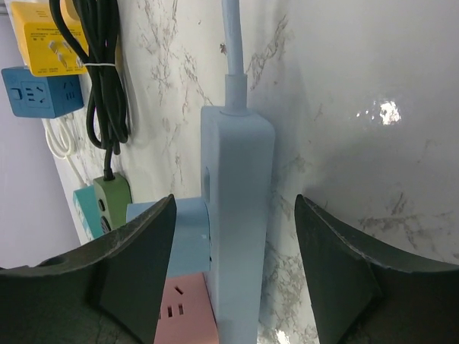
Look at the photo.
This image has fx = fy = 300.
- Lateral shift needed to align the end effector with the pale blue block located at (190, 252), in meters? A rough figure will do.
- 0.02 m to the left.
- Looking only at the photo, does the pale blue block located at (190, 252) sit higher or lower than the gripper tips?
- Lower.
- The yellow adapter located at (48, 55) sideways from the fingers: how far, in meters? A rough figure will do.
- 0.20 m to the left.
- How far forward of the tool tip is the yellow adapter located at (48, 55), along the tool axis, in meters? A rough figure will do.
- 0.22 m.
